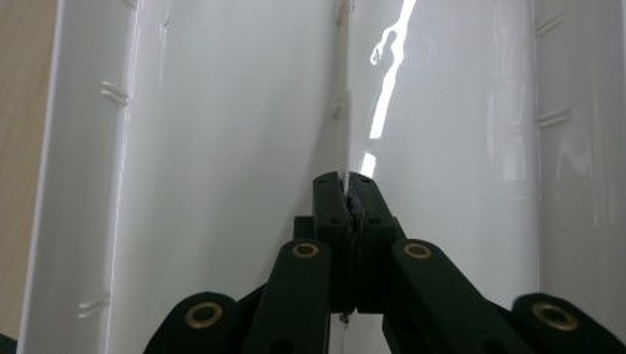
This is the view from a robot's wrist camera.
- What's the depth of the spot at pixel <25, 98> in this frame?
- The spot at pixel <25, 98> sits about 0.354 m away.
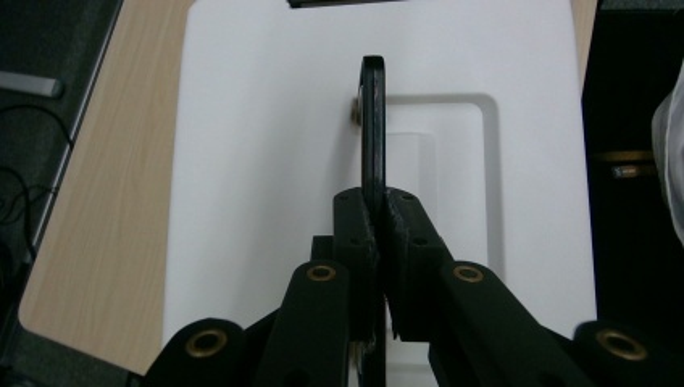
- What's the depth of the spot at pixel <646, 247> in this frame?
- The spot at pixel <646, 247> sits about 0.407 m away.
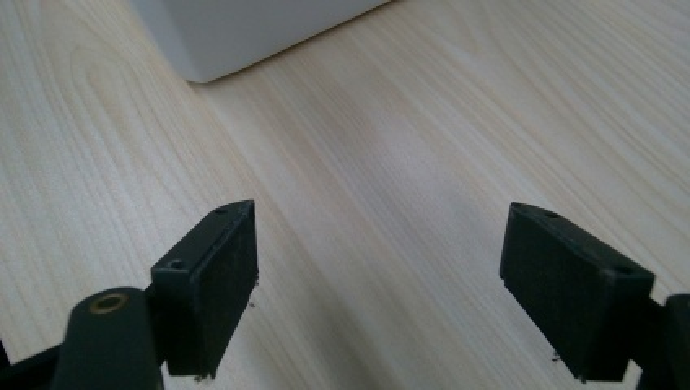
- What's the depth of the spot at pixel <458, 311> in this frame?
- The spot at pixel <458, 311> sits about 0.143 m away.
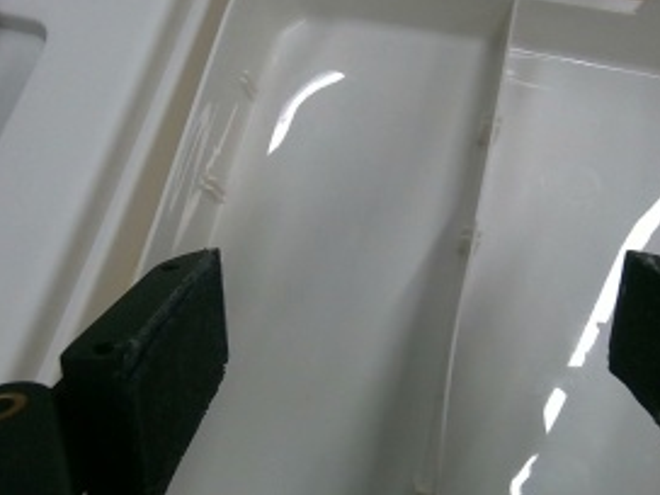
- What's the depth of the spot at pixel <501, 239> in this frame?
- The spot at pixel <501, 239> sits about 0.165 m away.
